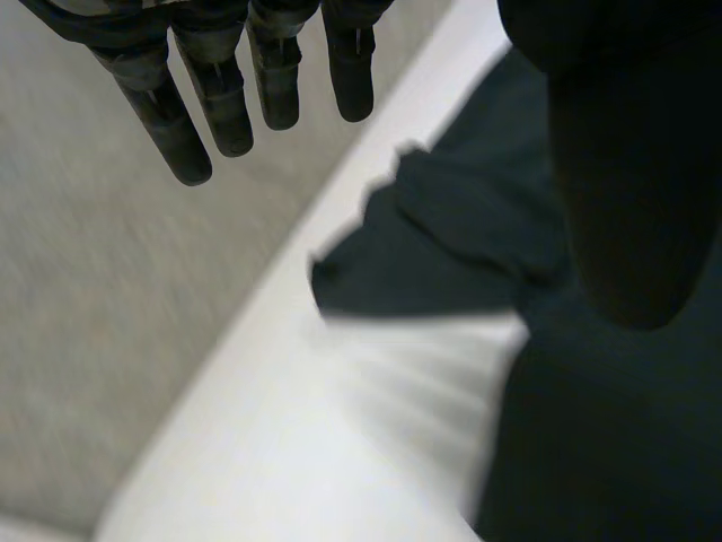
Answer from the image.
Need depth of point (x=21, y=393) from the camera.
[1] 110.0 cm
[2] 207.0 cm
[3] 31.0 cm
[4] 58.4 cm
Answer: [4] 58.4 cm
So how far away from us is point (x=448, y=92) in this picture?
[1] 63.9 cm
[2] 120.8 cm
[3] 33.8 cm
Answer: [1] 63.9 cm
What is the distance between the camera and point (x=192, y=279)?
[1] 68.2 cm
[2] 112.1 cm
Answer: [1] 68.2 cm
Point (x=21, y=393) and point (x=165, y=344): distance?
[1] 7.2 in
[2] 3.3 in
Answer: [1] 7.2 in
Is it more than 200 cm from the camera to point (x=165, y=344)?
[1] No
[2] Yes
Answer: [1] No
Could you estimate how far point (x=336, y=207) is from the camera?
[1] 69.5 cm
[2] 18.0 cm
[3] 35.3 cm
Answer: [1] 69.5 cm
